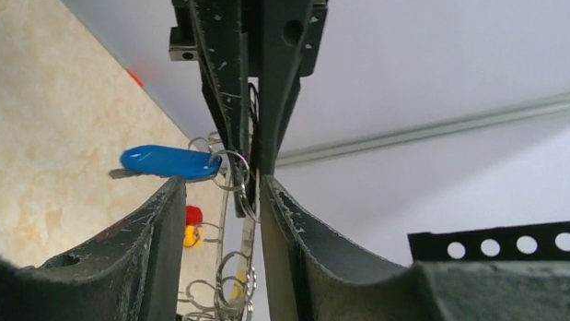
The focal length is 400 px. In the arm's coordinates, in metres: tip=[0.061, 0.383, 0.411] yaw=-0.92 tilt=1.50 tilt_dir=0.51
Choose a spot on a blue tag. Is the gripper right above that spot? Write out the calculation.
Blue tag: pixel (163, 161)
Going straight down, the gripper lands: left of the image
Error right in the image ≈ 0.004 m
Error up in the image ≈ 0.020 m
Image right, in the arm's axes = (cos(yaw), sin(yaw)) = (cos(-0.92), sin(-0.92)) = (0.606, -0.796)
Image up, in the arm's axes = (-sin(yaw), cos(yaw)) = (0.796, 0.606)
Move = error right · image right + error up · image up = 0.004 · (0.606, -0.796) + 0.020 · (0.796, 0.606) = (0.018, 0.009) m
Target = tip + move = (0.061, 0.383) + (0.018, 0.009) = (0.079, 0.392) m
Length of the move = √(0.018² + 0.009²) = 0.02012 m
Lined up (within 0.02 m)? 0.02012 ≥ 0.02, so no
